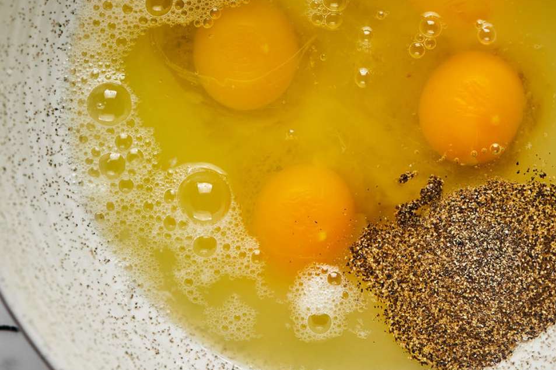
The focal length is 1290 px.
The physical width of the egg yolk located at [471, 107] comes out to 38mm.
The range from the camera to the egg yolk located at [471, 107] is 430mm.
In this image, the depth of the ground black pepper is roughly 429mm.
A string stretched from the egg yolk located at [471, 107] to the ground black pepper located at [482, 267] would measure 54mm.
